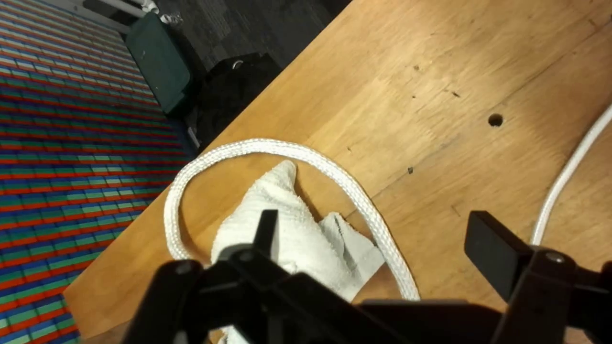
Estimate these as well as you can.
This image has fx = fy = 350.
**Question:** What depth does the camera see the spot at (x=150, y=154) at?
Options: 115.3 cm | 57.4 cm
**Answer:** 115.3 cm

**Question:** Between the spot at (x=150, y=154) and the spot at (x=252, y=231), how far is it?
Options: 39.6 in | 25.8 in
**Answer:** 39.6 in

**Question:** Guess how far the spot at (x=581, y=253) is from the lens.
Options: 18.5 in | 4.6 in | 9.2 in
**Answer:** 9.2 in

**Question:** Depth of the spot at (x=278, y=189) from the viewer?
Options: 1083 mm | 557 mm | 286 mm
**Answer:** 286 mm

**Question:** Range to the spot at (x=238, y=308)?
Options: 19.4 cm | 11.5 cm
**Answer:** 11.5 cm

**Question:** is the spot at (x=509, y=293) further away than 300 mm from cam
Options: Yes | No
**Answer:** No

